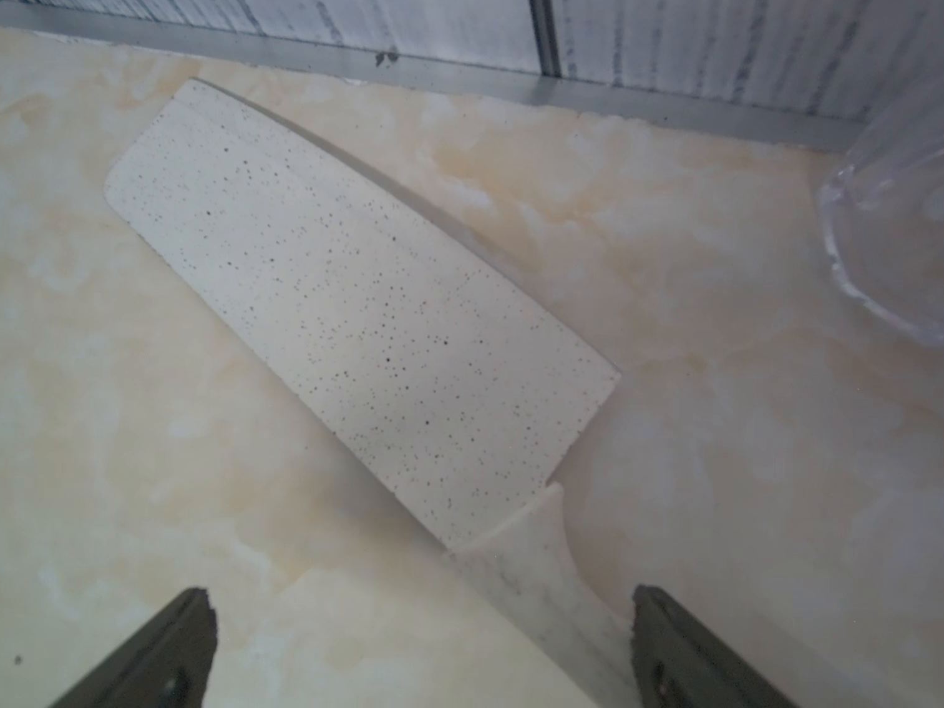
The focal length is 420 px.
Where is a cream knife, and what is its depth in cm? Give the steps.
Pixel: (354, 308)
Edges: (352, 451), (519, 290)
Span in the image = sqrt((519 - 352)^2 + (451 - 290)^2) = 232 px
Physical span ≈ 7.1 cm
Depth = focal length * physical span / span in the image = 420 * 7.1 / 232 = 12.9 cm
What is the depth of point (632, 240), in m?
0.13
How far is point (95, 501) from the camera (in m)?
0.14
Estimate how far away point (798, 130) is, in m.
0.13
